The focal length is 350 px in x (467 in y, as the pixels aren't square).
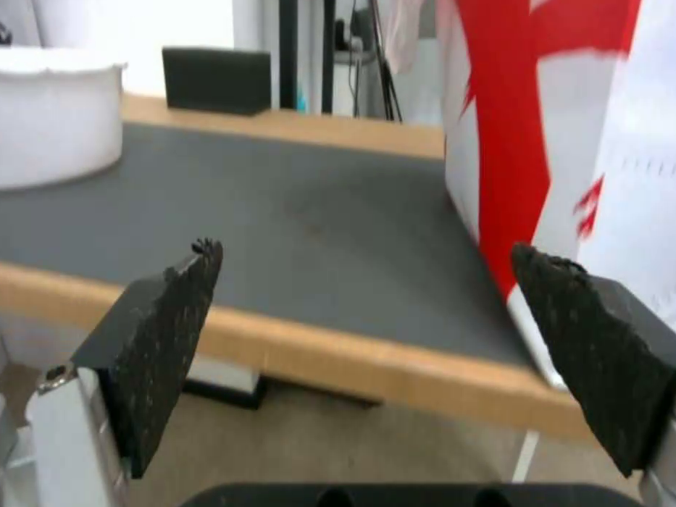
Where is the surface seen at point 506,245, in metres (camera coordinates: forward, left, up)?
(0.226, -0.109, 0.004)

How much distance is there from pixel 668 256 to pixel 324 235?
0.25 m

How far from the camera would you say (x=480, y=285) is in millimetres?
296

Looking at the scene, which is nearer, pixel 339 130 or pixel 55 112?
pixel 55 112

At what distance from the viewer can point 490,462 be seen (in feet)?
3.64

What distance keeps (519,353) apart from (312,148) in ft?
1.40

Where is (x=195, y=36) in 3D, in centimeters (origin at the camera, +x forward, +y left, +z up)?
(85.6, 34.5, 39.6)

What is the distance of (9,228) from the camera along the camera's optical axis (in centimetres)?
33.4

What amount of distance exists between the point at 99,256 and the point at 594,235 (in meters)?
0.36

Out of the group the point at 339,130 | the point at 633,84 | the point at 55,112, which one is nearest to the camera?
the point at 633,84

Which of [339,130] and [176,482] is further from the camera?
[176,482]

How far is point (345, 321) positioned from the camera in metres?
0.25

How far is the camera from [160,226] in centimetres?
34.9

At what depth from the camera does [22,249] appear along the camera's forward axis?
0.31 m

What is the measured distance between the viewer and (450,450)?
113.0cm

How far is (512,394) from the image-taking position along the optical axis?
21.4cm

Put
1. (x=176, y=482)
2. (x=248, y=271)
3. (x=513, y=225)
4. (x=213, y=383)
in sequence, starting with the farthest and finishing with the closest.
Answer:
(x=213, y=383) → (x=176, y=482) → (x=248, y=271) → (x=513, y=225)

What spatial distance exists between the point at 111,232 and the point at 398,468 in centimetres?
97.7

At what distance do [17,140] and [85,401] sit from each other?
40.5 cm

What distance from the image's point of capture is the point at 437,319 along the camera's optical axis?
0.26 meters

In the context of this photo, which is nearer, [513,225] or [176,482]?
[513,225]

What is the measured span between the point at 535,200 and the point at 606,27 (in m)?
0.07

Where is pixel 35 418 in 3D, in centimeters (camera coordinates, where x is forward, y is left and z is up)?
(6.4, 5.5, -2.3)
